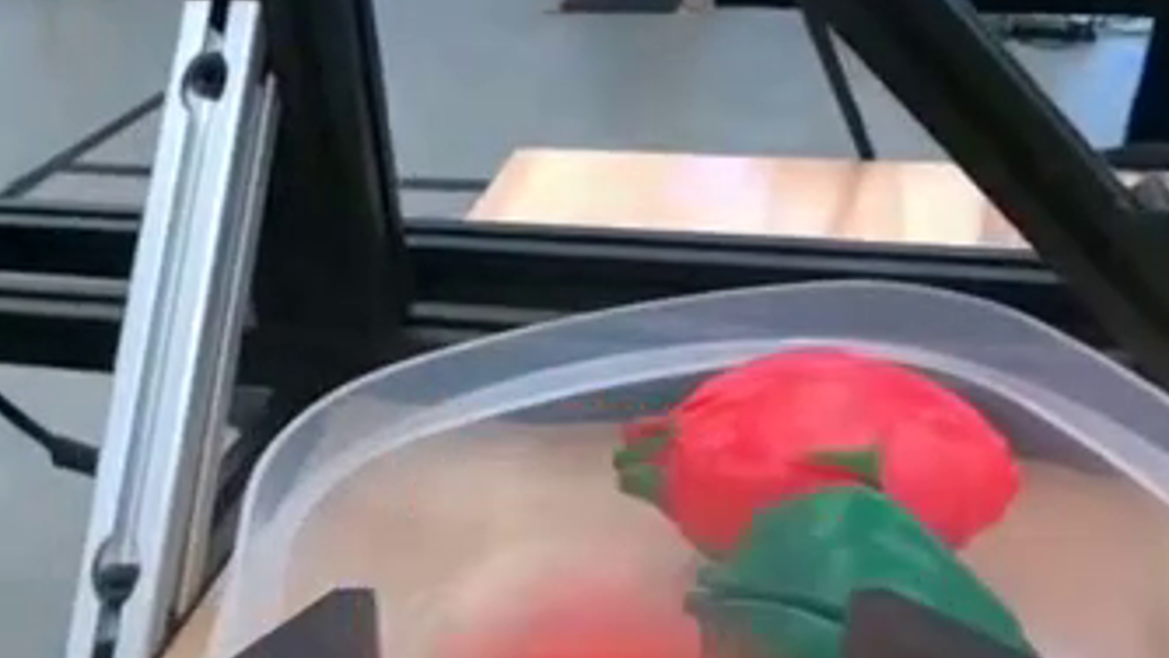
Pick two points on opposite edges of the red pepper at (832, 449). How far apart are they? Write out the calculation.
Real span ≈ 7.4 cm
Opposite edges: (617, 459), (1005, 442)
Apparent span = √((1005 - 617)² + (459 - 442)²) = 388 px
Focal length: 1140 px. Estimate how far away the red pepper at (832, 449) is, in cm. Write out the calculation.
Depth = focal length · real span / apparent span = 1140 · 7.4 / 388 = 21.7 cm
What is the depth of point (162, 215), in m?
0.25
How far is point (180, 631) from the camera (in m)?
0.24
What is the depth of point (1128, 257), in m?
0.24
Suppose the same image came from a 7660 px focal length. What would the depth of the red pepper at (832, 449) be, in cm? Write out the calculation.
Depth = focal length · real span / apparent span = 7660 · 7.4 / 388 = 146.1 cm
